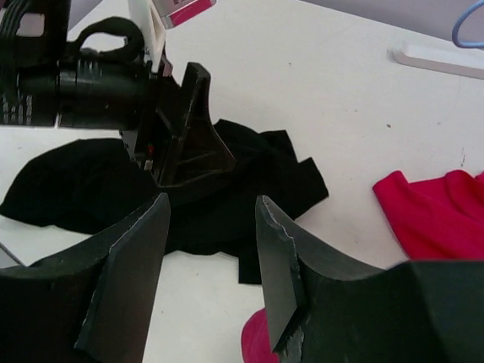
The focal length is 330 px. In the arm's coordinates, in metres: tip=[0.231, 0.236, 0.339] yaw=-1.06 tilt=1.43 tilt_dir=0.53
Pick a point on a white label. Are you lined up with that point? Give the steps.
White label: pixel (33, 22)
Spot straight below the gripper: (262, 307)
Error right in the image ≈ -0.093 m
Error up in the image ≈ 0.096 m
Image right, in the arm's axes = (cos(yaw), sin(yaw)) = (cos(-1.06), sin(-1.06)) = (0.489, -0.872)
Image up, in the arm's axes = (-sin(yaw), cos(yaw)) = (0.872, 0.489)
Move = error right × image right + error up × image up = -0.093 × (0.489, -0.872) + 0.096 × (0.872, 0.489) = (0.038, 0.128) m
New position = tip + move = (0.231, 0.236) + (0.038, 0.128) = (0.269, 0.364) m
Distance to move = √(0.038² + 0.128²) = 0.134 m
Lined up (within 0.02 m)? 0.134 ≥ 0.02, so no
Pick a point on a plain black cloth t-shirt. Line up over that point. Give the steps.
Plain black cloth t-shirt: pixel (82, 185)
Spot straight below the gripper: (262, 307)
Error right in the image ≈ -0.256 m
Error up in the image ≈ 0.167 m
Image right, in the arm's axes = (cos(yaw), sin(yaw)) = (cos(-1.06), sin(-1.06)) = (0.489, -0.872)
Image up, in the arm's axes = (-sin(yaw), cos(yaw)) = (0.872, 0.489)
Move = error right × image right + error up × image up = -0.256 × (0.489, -0.872) + 0.167 × (0.872, 0.489) = (0.020, 0.305) m
New position = tip + move = (0.231, 0.236) + (0.020, 0.305) = (0.251, 0.541) m
Distance to move = √(0.020² + 0.305²) = 0.306 m
Lined up already (within 0.02 m)? 0.306 ≥ 0.02, so no
